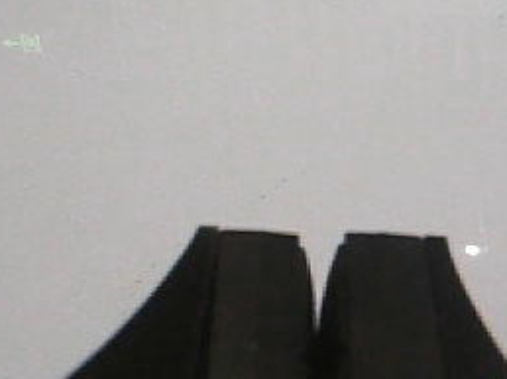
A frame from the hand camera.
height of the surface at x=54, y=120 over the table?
0.0 cm
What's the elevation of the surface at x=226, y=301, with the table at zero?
18.9 cm
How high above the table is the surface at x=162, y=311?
19.1 cm
